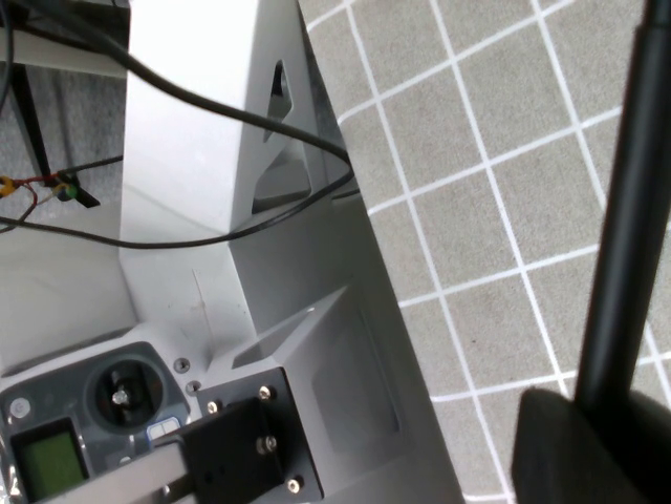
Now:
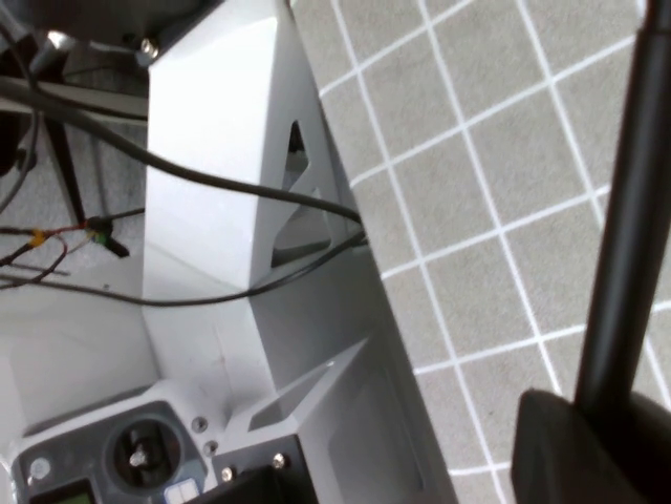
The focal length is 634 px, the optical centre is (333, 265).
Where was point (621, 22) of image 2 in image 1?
out of view
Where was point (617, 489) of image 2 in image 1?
on the gripper
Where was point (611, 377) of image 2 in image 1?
on the gripper
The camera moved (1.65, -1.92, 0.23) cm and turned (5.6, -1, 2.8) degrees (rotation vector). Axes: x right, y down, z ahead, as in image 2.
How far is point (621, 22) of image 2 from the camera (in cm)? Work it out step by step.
Match in image 1: out of view, so can't triangulate
Estimated depth: about 27.9 cm
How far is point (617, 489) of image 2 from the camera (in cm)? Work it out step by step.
Match in image 1: it moves with the camera, so can't triangulate
Estimated depth: about 8.0 cm
